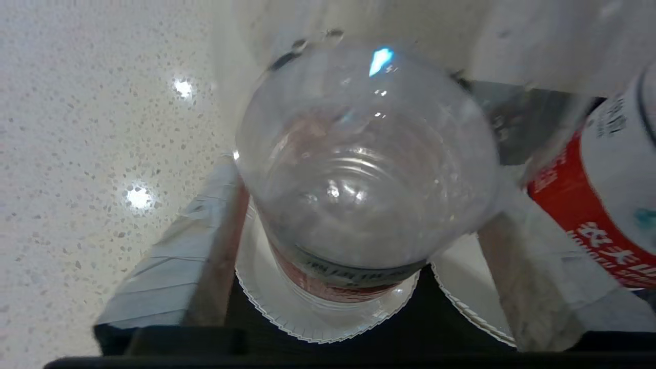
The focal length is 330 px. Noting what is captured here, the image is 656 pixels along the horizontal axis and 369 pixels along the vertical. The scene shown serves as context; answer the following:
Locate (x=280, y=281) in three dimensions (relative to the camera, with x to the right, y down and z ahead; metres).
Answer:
(-0.026, 0.051, 0.175)

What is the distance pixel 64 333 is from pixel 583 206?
0.247m

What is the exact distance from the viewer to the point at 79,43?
10.28 inches

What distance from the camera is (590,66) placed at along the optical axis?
26.2cm

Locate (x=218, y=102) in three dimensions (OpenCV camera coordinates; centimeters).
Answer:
(-8.0, -6.0, 23.9)

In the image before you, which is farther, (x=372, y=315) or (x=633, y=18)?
(x=633, y=18)

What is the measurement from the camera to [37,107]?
0.234 meters

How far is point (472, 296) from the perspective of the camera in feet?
0.553

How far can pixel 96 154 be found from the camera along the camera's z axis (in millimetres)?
219

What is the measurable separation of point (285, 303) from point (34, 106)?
0.756ft

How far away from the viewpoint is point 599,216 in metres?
0.110

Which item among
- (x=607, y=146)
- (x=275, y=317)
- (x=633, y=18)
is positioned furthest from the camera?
(x=633, y=18)

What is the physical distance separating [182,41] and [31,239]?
17.4 centimetres

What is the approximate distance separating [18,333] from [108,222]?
0.223ft

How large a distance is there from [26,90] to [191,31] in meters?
0.126

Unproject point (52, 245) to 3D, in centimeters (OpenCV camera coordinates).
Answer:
(-16.3, 3.5, 19.2)

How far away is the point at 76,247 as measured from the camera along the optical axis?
7.57 inches

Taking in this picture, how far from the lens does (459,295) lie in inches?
6.68

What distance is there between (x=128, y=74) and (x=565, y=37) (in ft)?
1.151

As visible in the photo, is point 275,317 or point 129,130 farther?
point 129,130

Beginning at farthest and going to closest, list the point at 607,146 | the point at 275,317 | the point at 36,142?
1. the point at 36,142
2. the point at 275,317
3. the point at 607,146

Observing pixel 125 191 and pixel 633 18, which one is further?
pixel 633 18

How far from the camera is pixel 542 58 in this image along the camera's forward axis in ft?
0.857
